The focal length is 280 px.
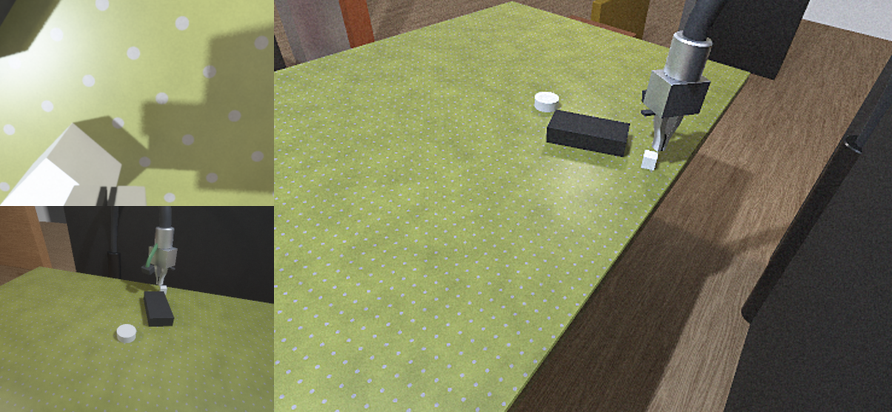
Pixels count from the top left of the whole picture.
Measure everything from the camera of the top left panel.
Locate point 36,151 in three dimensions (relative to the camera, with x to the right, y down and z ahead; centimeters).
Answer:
(-4.0, 1.9, 11.4)

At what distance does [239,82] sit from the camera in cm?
9.7

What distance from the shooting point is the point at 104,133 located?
10.9cm

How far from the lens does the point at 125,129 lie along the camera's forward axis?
0.107 metres

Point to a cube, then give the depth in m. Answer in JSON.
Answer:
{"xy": [58, 179], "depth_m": 0.087}

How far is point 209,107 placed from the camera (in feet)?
0.333

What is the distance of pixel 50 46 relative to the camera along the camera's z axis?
0.324 feet

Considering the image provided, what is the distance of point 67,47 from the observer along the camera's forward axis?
0.323 ft

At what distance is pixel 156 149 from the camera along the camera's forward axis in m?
0.109

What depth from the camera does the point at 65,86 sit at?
0.103m

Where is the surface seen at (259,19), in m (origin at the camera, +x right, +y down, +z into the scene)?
(0.040, -0.027, 0.090)
